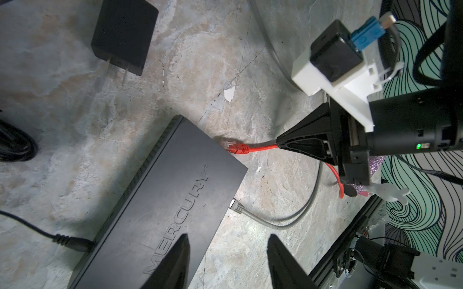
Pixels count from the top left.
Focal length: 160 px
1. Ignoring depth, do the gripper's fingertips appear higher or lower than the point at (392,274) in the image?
In the image, the gripper's fingertips appear higher than the point at (392,274).
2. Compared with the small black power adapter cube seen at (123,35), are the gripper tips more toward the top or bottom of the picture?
The gripper tips are closer to the bottom edge than the small black power adapter cube seen at (123,35).
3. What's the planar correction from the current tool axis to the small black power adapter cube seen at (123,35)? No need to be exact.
Move 8 cm to the left and 10 cm up.
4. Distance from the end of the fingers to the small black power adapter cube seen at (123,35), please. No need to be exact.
15 cm in a straight line.
